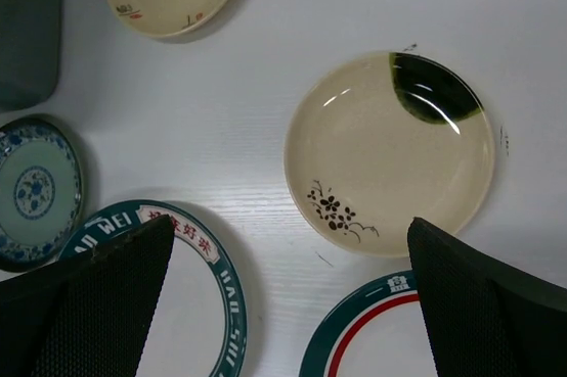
<question>Where should a robot be, left or right of the teal saucer at column 26, row 175, to pull it away from the side edge of the picture it's nearest?</question>
<answer>right</answer>
<question>If the teal saucer at column 26, row 175 must end up exactly halfway across the photo, which way does it travel, left or right?</question>
<answer>right</answer>
